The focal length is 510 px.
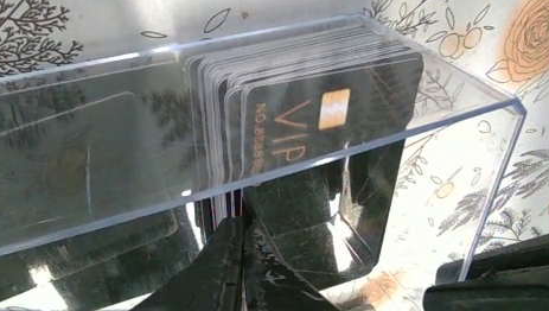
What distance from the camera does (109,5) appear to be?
126 millimetres

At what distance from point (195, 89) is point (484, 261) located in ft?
0.323

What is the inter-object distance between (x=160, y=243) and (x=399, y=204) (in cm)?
11.1

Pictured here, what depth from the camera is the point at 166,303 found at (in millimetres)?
82

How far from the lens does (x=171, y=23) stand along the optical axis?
0.136 m

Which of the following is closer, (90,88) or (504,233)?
(90,88)

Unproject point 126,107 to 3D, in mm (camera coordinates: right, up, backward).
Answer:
(-40, 13, -135)

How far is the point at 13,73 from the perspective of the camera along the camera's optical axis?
0.124m

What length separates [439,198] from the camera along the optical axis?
24.0 cm

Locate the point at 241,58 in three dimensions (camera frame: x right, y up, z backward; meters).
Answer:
(-0.009, 0.026, -0.140)

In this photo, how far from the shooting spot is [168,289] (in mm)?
91

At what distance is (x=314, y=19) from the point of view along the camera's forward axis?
0.511 ft

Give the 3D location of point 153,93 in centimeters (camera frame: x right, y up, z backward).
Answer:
(-3.3, 1.7, -13.7)

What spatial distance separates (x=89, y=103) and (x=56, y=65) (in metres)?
0.013

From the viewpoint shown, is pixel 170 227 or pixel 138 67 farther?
pixel 170 227

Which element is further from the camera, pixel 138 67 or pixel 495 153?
pixel 495 153

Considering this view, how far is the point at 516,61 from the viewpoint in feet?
0.686

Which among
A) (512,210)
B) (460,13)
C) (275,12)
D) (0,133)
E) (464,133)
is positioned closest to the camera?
(0,133)

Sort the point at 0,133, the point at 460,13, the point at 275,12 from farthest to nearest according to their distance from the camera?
the point at 460,13 → the point at 275,12 → the point at 0,133

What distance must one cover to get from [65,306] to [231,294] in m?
0.106

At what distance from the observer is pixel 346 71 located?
0.141 m

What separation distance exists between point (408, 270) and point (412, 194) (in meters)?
0.055

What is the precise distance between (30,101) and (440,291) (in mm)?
127
